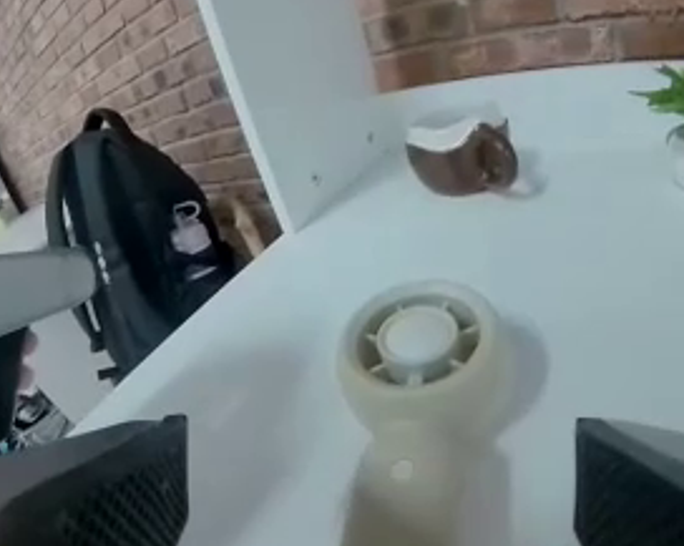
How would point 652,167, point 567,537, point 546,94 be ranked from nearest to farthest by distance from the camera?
1. point 567,537
2. point 652,167
3. point 546,94

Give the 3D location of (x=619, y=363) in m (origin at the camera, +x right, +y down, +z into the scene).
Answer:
(0.132, 0.046, 0.154)

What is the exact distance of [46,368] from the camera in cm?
88.6

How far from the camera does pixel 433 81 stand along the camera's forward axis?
0.501 meters

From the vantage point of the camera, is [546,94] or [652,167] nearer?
[652,167]

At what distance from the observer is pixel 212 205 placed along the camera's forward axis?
0.806m

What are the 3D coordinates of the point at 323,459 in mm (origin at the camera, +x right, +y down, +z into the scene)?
(-9, 85, 165)

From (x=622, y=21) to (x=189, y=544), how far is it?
61.3cm

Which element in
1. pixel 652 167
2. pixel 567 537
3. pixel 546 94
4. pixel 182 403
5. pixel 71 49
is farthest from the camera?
pixel 71 49

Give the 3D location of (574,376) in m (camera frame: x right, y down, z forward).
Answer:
(0.109, 0.051, 0.159)

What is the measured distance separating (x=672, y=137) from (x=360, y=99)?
0.346 meters

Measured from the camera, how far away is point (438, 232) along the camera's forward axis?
0.297 meters

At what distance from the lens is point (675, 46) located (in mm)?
312

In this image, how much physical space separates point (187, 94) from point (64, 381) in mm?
807

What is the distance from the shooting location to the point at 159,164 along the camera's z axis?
636 millimetres

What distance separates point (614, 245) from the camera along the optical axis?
21.8cm

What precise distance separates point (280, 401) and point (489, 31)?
0.500 meters

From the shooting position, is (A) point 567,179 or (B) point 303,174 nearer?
(A) point 567,179

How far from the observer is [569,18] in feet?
1.188

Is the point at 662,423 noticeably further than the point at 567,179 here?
No

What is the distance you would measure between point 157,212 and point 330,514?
0.612m

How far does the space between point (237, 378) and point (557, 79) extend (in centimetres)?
43.9

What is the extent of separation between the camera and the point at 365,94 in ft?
1.502
